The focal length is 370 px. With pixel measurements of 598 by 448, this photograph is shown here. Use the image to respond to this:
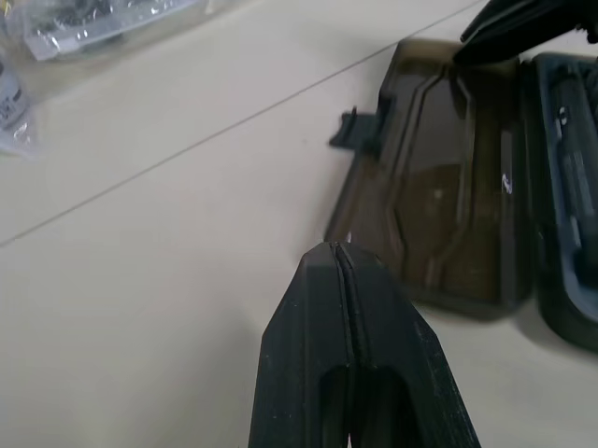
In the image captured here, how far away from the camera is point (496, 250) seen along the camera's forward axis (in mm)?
153

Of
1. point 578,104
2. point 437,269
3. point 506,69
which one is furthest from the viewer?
point 506,69

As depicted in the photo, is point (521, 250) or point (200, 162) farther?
point (200, 162)

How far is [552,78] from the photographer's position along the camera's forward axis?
205mm

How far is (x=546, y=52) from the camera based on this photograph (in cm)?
22.8

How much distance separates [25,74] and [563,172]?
1.145 feet

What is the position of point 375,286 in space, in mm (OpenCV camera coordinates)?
(14, 11, 71)

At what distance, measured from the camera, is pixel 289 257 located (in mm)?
159

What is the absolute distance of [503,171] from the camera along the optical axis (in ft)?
0.60

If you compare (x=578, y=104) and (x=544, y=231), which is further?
(x=578, y=104)

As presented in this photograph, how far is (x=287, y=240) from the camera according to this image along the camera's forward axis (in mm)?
164

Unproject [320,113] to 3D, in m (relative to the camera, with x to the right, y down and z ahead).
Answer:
(0.012, -0.070, 0.225)

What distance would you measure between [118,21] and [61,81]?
6.5 centimetres

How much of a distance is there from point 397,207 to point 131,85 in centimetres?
21.0

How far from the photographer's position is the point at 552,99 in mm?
193

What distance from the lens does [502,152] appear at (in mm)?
190

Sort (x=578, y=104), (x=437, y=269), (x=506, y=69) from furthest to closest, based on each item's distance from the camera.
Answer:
(x=506, y=69) → (x=578, y=104) → (x=437, y=269)

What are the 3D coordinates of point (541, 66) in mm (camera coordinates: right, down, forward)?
(144, -96, 216)

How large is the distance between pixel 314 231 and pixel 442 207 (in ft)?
0.20

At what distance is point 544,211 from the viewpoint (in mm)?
155

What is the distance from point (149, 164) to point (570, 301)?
8.00 inches

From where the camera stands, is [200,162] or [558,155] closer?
[558,155]

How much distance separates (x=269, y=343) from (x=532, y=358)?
0.368 feet
